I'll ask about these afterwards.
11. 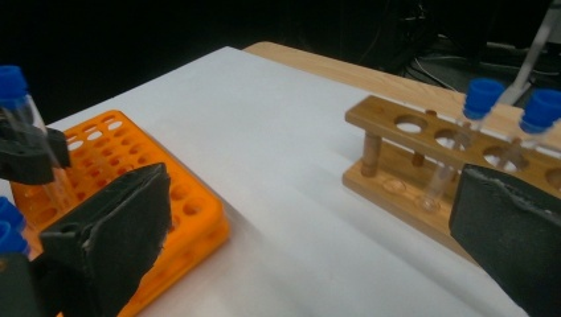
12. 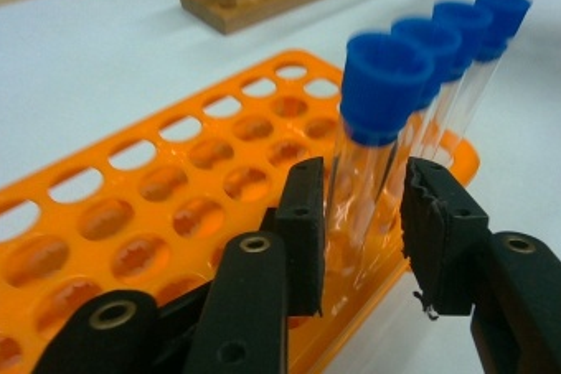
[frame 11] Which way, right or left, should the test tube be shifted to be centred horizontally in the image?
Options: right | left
right
